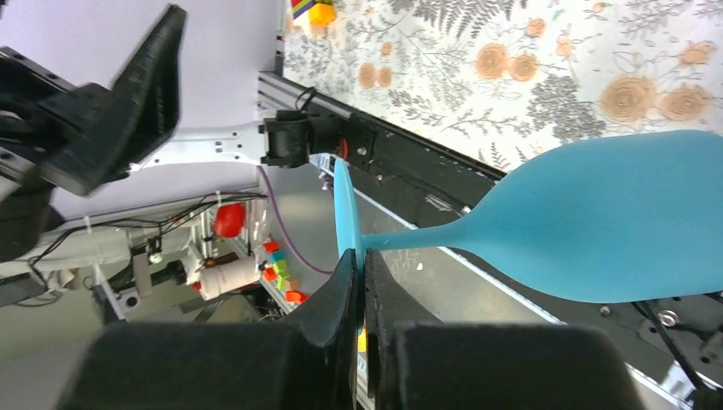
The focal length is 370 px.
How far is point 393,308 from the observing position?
84mm

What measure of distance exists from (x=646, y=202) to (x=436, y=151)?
0.380m

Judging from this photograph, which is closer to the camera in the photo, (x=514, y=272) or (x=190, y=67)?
(x=514, y=272)

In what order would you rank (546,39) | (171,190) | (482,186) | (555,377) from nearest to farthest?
(555,377)
(546,39)
(482,186)
(171,190)

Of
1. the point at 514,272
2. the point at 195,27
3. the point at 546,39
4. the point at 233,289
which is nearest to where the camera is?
the point at 514,272

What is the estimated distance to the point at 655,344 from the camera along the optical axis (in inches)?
13.78

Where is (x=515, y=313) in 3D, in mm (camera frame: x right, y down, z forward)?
(190, 132, 464)

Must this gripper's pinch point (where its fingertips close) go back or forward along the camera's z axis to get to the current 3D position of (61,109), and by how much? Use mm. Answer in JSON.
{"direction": "forward", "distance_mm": 69}

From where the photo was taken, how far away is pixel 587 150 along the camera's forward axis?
15.6 centimetres

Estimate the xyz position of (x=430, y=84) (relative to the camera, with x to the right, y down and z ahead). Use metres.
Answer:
(0.087, -0.168, 0.494)

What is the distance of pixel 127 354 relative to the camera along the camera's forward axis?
0.032 metres

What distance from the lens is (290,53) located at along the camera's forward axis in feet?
2.394

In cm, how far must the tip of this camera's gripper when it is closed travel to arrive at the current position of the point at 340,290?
5.3

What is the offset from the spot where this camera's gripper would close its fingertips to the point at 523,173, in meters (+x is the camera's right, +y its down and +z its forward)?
(0.070, -0.034, 0.012)

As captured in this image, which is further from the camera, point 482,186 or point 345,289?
point 482,186

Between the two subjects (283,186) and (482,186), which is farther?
(283,186)

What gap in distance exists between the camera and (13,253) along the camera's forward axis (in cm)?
24.8

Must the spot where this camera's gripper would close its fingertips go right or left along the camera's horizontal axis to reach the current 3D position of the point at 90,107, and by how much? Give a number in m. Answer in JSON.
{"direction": "left", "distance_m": 0.170}

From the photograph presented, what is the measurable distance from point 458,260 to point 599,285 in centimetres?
37.3

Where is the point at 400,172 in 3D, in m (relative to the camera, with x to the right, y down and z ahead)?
(0.054, -0.057, 0.566)

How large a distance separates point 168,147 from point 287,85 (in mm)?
322

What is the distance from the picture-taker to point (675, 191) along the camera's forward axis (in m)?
0.136

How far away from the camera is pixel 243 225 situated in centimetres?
106.2

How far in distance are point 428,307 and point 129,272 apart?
2.249 feet

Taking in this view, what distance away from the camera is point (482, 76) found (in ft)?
1.426

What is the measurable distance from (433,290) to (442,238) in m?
0.423

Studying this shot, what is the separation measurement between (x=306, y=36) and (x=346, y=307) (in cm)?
69.2
